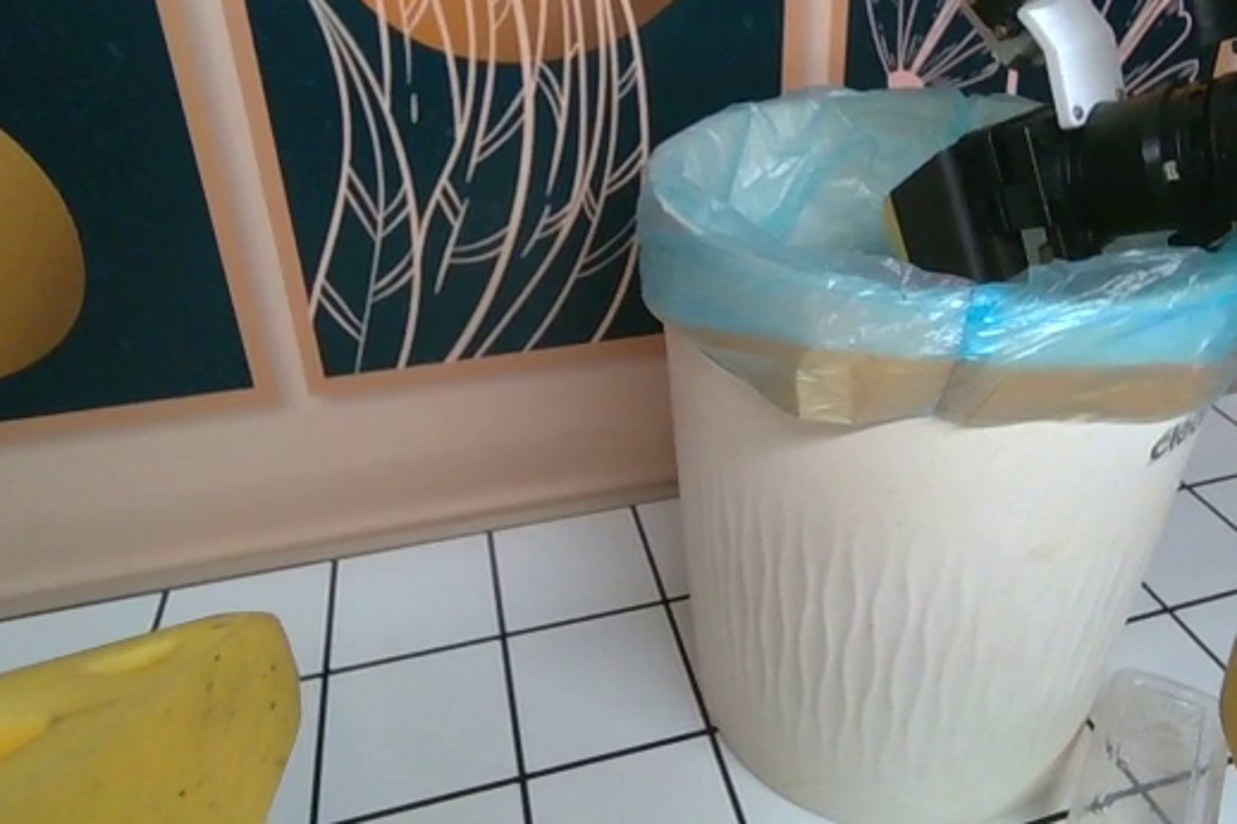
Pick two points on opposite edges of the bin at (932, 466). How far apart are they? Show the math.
Real size ≈ 21.6 cm
Edge pixels: (667, 342), (1147, 562)
Size in pixels = √((1147 − 667)² + (562 − 342)²) = 528 px
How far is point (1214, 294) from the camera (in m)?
0.315
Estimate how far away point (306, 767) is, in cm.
48.2
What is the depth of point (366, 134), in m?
0.550
